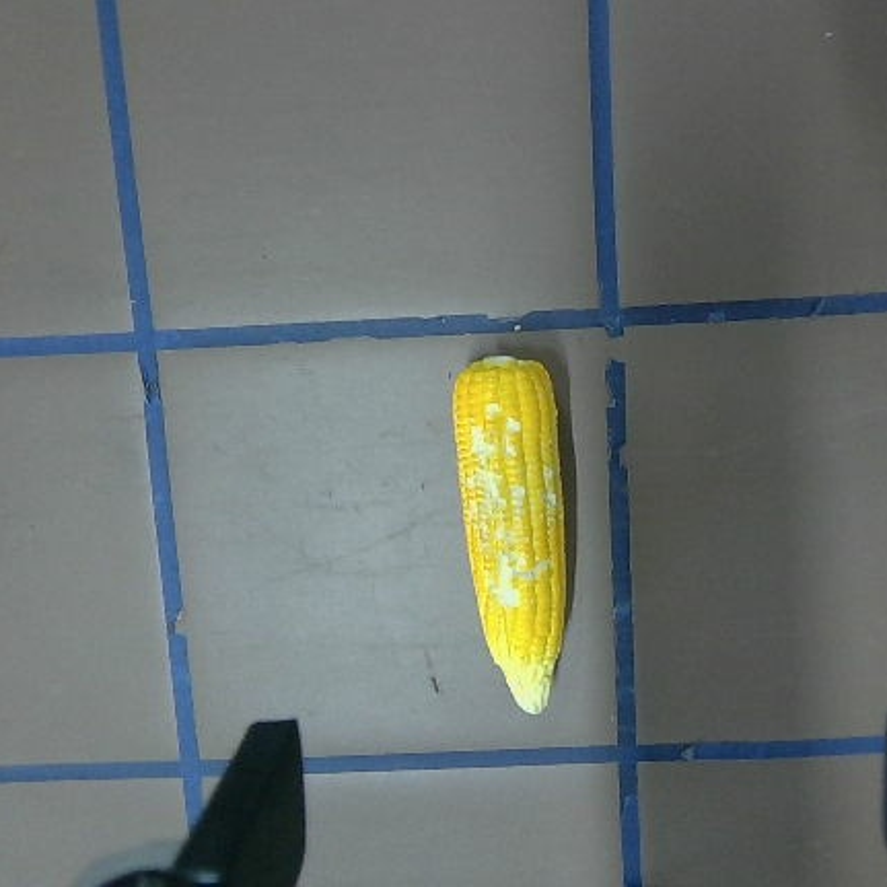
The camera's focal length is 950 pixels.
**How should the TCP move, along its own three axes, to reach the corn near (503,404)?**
The move that takes the tool tip to the corn, in its own frame, is 1.7 cm left, 2.3 cm up and 29.0 cm forward.

